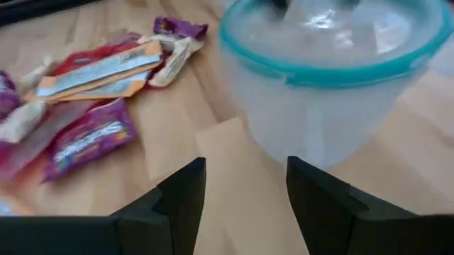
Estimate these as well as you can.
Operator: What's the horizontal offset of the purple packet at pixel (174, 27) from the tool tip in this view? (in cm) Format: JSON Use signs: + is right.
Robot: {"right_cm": -7.8}
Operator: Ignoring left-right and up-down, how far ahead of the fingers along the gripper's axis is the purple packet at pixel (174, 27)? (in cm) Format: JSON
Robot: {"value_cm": 22.6}
